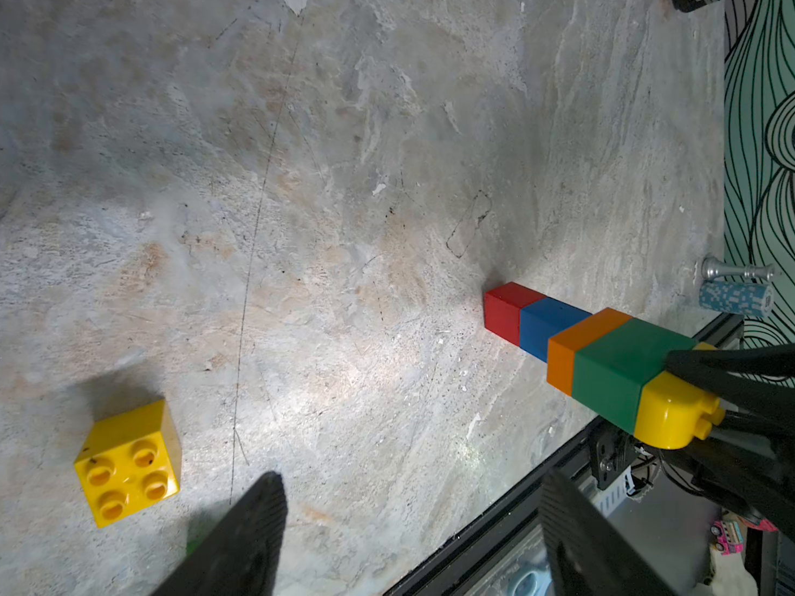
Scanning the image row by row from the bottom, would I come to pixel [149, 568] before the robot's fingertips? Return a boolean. True.
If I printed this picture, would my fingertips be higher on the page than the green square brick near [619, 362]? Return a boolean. False.
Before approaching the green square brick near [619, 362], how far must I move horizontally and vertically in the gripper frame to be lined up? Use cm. Move the gripper 11.8 cm to the right and 4.6 cm down.
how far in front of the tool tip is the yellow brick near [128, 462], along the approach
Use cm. About 4.9 cm.
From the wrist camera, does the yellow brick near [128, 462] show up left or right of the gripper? I'd say left.
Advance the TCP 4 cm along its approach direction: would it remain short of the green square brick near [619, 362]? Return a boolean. true
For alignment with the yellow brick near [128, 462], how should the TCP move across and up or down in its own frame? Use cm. To center the yellow brick near [128, 462] on the tool axis, the gripper moves 12.7 cm to the left and 5.4 cm down.
